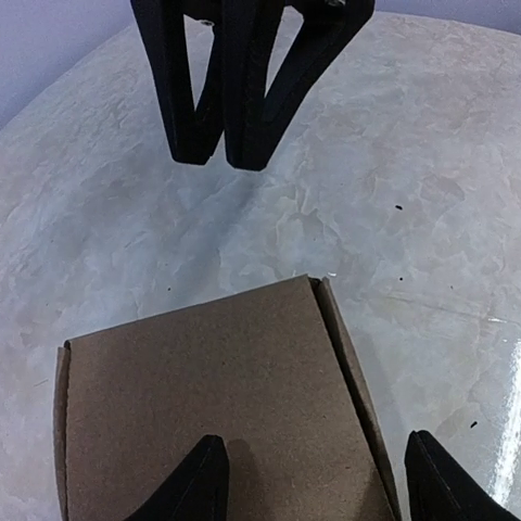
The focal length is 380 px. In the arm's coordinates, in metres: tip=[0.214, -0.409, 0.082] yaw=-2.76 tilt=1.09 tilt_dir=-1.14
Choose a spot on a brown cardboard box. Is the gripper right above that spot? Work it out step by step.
Brown cardboard box: pixel (255, 368)
Going straight down, the gripper lands at: (316, 452)
Error right in the picture ≈ -0.018 m
Error up in the picture ≈ 0.027 m
Picture right, in the arm's axes = (cos(yaw), sin(yaw)) = (cos(-2.76), sin(-2.76)) = (-0.928, -0.372)
Picture up, in the arm's axes = (-sin(yaw), cos(yaw)) = (0.372, -0.928)
Move = error right × picture right + error up × picture up = -0.018 × (-0.928, -0.372) + 0.027 × (0.372, -0.928) = (0.027, -0.018) m
Target = tip + move = (0.214, -0.409) + (0.027, -0.018) = (0.241, -0.427) m
Distance to move = √(0.027² + (-0.018)²) = 0.032 m
Lined up (within 0.02 m)? 0.032 ≥ 0.02, so no
